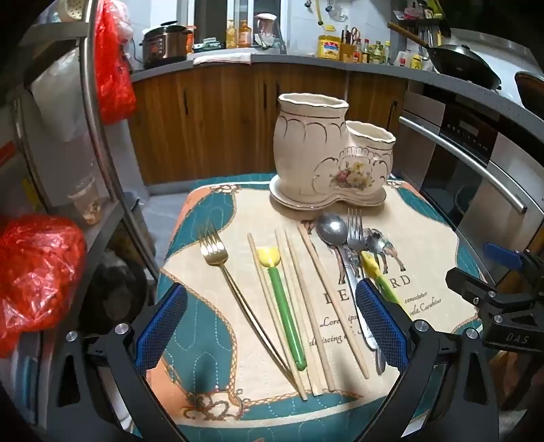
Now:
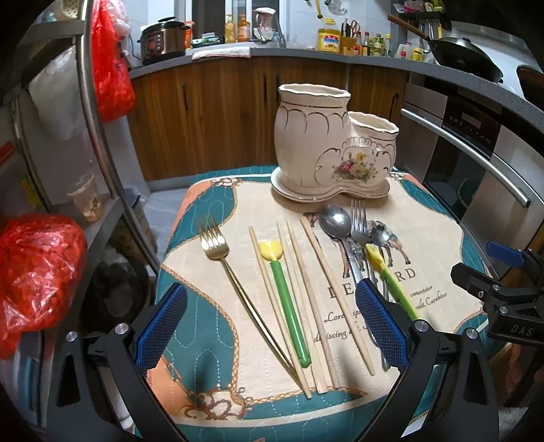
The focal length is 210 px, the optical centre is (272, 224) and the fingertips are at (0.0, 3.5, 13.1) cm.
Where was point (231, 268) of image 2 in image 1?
[230, 274]
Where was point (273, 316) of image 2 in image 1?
[270, 321]
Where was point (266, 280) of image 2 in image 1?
[263, 286]
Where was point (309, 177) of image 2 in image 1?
[307, 186]
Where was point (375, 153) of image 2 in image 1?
[371, 162]
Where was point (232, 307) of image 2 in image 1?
[230, 312]
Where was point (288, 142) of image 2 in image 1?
[287, 151]
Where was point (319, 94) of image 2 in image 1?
[318, 104]
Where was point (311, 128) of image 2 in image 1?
[310, 137]
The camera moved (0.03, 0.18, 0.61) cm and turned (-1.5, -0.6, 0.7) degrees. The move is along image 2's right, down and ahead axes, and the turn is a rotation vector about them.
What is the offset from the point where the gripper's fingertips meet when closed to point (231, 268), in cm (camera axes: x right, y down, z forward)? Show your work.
In image 1: (230, 274)
Lens distortion: small
With the camera's turn undone = (230, 274) rotated by (1.5, 0.6, -0.7) degrees = (233, 269)
Parallax in x = 233 - 231 = 2 px, too small to triangulate
Depth ~ 20.7 cm
Right of the camera ~ -4.2 cm
Down from the camera ~ 4.4 cm
Offset = (right, down, depth) - fingertips = (-4.2, 4.4, 20.7) - (0.0, 3.5, 13.1) = (-4.2, 0.9, 7.6) cm
Would closing now pinch that exact spot? no
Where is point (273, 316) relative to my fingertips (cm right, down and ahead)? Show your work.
In image 1: (270, 321)
Lens distortion: small
With the camera's turn undone = (270, 321) rotated by (1.5, 0.6, -0.7) degrees = (273, 314)
Parallax in y = 314 - 316 = -2 px, too small to triangulate
Depth ~ 17.1 cm
Right of the camera ~ 0.1 cm
Down from the camera ~ 8.0 cm
Offset = (right, down, depth) - fingertips = (0.1, 8.0, 17.1) - (0.0, 3.5, 13.1) = (0.1, 4.5, 4.0) cm
Would closing now pinch that exact spot? no
